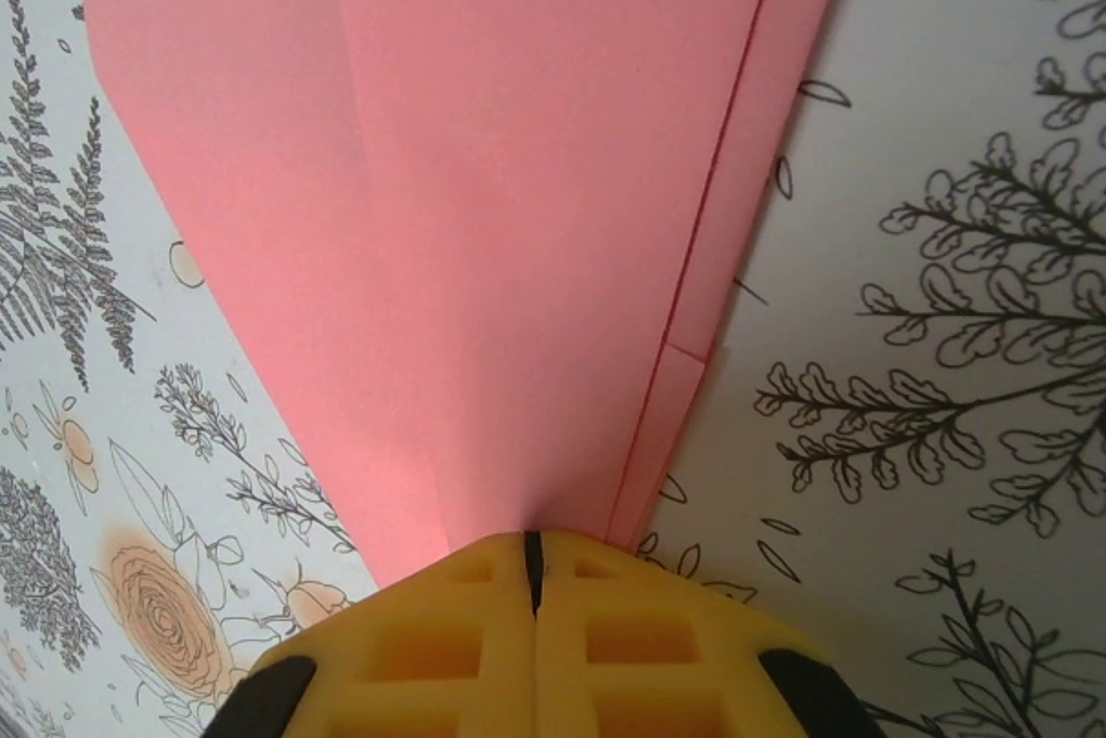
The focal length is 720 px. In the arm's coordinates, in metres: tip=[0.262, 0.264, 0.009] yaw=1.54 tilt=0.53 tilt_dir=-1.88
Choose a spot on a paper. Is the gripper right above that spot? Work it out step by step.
Paper: at (484, 172)
Spot straight below the gripper: (542, 563)
Offset right in the picture ≈ -0.005 m
Offset up in the picture ≈ 0.051 m
Picture right, in the arm's axes = (cos(yaw), sin(yaw)) = (cos(1.54), sin(1.54)) = (0.031, 1.000)
Picture up, in the arm's axes = (-sin(yaw), cos(yaw)) = (-1.000, 0.031)
Move = offset right × picture right + offset up × picture up = -0.005 × (0.031, 1.000) + 0.051 × (-1.000, 0.031) = (-0.051, -0.003) m
Goal = tip + move = (0.262, 0.264) + (-0.051, -0.003) = (0.211, 0.261) m
Distance to move = √((-0.051)² + (-0.003)²) = 0.051 m
Lined up (within 0.02 m)? 0.051 ≥ 0.02, so no
